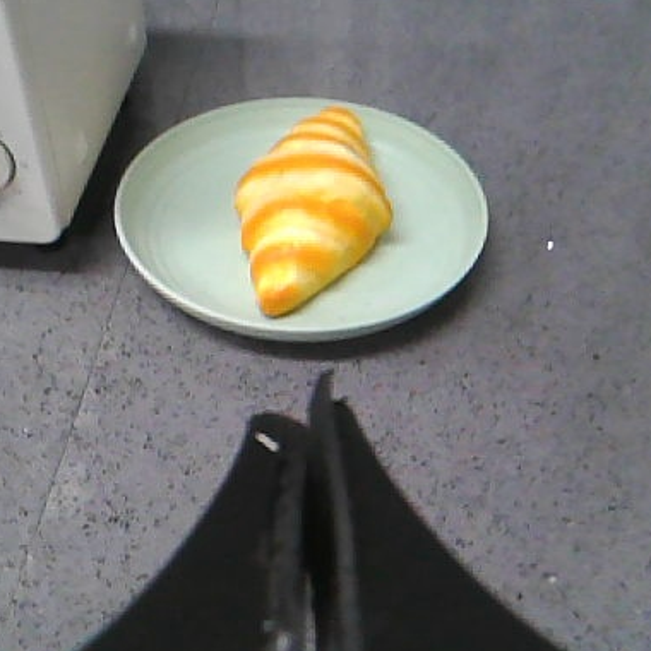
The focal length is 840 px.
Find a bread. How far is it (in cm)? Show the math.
Position in the image: (314, 208)
Edge pixels: (242, 233), (381, 183)
Span in pixels = √((381 - 242)² + (233 - 183)²) = 148 px
Real span ≈ 7.5 cm
Distance from the camera = focal length × real span / span in pixels = 840 × 7.5 / 148 = 42.6 cm
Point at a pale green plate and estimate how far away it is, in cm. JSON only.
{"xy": [177, 220], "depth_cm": 46.6}
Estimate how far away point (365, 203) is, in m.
0.426
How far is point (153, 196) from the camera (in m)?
0.469
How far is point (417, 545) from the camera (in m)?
0.079
